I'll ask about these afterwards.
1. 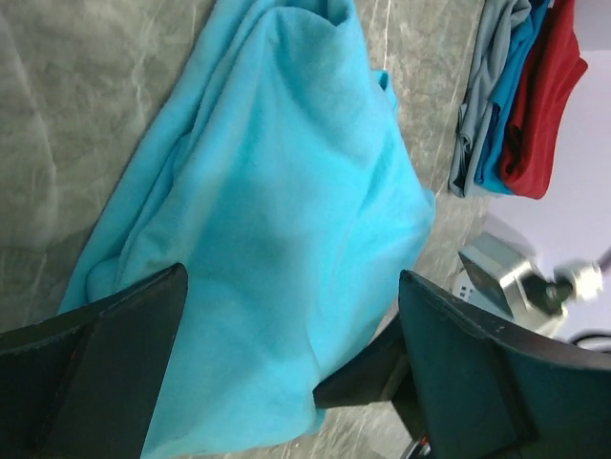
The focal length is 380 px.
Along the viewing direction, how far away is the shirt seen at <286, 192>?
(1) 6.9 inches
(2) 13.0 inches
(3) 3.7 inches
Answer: 1
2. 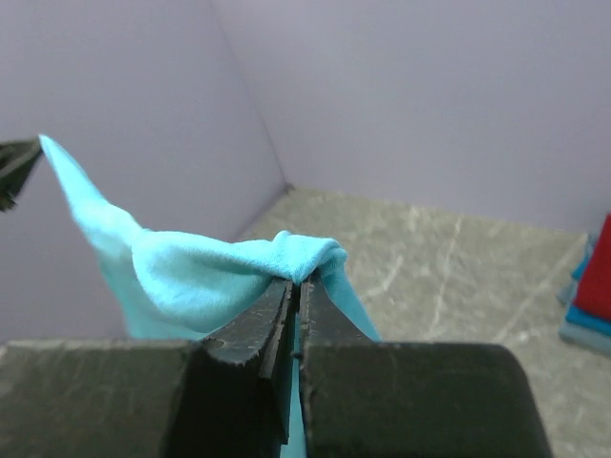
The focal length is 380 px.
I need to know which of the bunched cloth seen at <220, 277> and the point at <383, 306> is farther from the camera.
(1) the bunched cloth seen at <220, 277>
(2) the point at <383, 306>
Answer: 2
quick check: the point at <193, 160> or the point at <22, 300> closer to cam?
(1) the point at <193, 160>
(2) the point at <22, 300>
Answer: 2
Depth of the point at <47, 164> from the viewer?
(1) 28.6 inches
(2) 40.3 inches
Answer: 1
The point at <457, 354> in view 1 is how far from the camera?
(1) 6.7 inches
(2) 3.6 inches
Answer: 2
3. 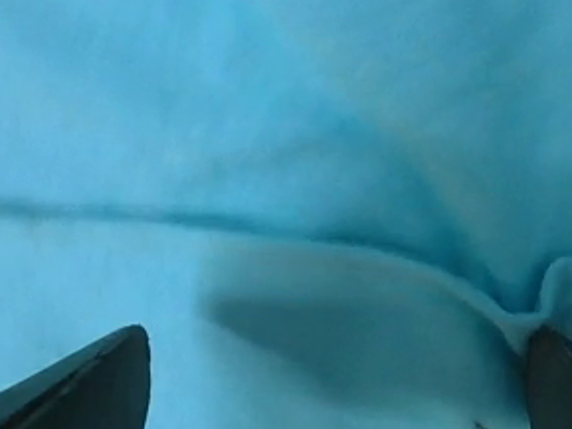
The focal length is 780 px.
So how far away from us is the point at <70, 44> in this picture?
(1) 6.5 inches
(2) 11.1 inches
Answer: 1
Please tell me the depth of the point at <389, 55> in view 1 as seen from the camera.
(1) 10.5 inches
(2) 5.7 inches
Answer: 1
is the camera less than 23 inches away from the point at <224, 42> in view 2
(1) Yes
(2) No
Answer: 2
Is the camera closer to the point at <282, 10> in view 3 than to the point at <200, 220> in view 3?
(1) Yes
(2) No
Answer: 1
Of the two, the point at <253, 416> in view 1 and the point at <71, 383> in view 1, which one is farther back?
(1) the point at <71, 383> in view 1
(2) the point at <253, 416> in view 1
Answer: 2
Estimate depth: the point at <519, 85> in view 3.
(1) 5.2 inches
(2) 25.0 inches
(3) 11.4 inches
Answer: 1
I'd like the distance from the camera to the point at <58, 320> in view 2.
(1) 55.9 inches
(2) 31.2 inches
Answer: 2
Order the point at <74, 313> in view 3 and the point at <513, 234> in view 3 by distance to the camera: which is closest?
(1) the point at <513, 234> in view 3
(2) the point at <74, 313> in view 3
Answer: 1
